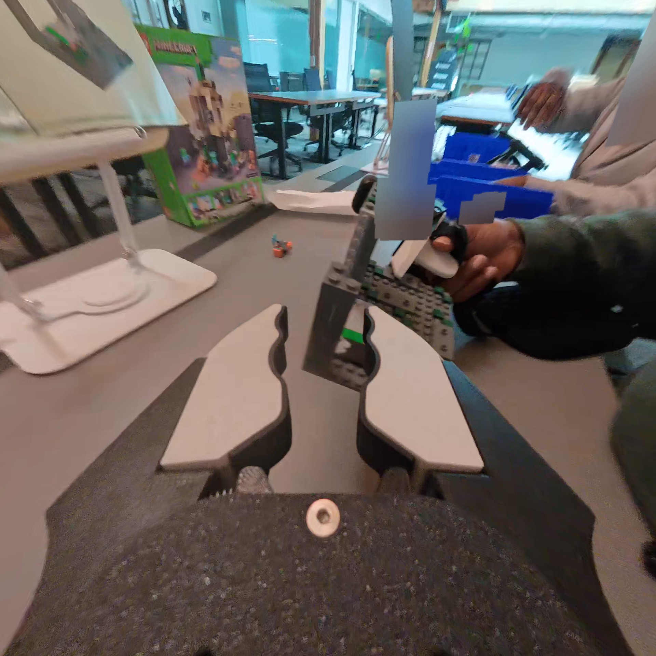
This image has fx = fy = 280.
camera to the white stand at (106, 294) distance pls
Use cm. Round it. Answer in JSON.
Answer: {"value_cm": 35}
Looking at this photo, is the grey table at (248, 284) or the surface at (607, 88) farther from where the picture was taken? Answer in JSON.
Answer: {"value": "surface at (607, 88)"}
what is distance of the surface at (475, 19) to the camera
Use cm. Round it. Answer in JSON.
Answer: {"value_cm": 456}
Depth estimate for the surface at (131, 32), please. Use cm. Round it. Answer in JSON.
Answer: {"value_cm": 33}
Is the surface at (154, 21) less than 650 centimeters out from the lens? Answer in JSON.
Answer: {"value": true}
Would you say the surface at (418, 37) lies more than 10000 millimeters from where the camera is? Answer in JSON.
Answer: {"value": false}
